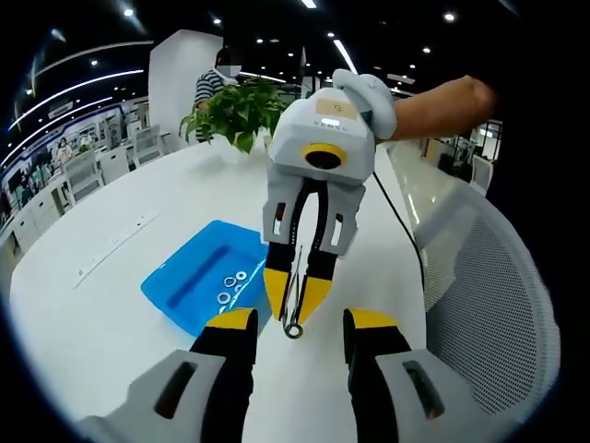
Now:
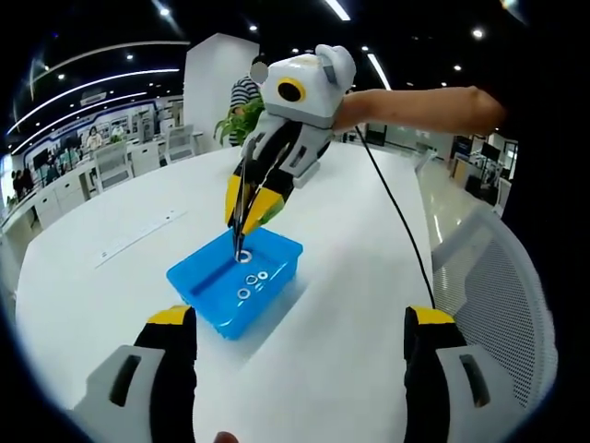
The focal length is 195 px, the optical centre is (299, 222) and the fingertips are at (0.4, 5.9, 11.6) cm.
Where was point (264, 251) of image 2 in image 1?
[239, 249]
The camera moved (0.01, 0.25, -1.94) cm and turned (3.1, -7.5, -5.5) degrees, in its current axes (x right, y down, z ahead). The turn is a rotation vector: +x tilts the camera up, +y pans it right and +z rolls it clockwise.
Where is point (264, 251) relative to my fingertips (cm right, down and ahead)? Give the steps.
In image 1: (239, 249)
Lens distortion: small
Without the rotation = (239, 249) rotated by (-3.1, 7.5, 5.5) degrees = (263, 254)
Parallax in y = 254 − 251 = 3 px, too small to triangulate
Estimated depth ≈ 32.4 cm
Right of the camera = (x − centre x) × depth / focal length = (264 − 299) × 32.4 / 195 = -5.8 cm
Down from the camera = (y − centre y) × depth / focal length = (251 − 222) × 32.4 / 195 = 4.8 cm
From the fingertips = (right, down, depth) − fingertips = (-5.8, 4.8, 32.4) − (0.4, 5.9, 11.6) = (-6.2, -1.1, 20.8) cm
Would the fingertips close on that exact spot? no
